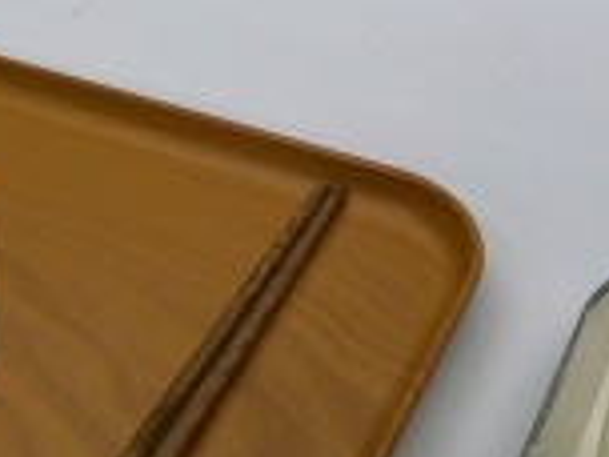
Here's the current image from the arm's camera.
Out of the surface at column 454, row 294 and the surface at column 518, row 66, closest to the camera is the surface at column 454, row 294.
Between the surface at column 254, row 394 and the surface at column 34, row 362, the distance is 5.8 cm.
The estimated depth of the surface at column 254, row 394 from the camera is 21.3 cm.
From the lens, the surface at column 174, row 266 is about 24.7 cm away.
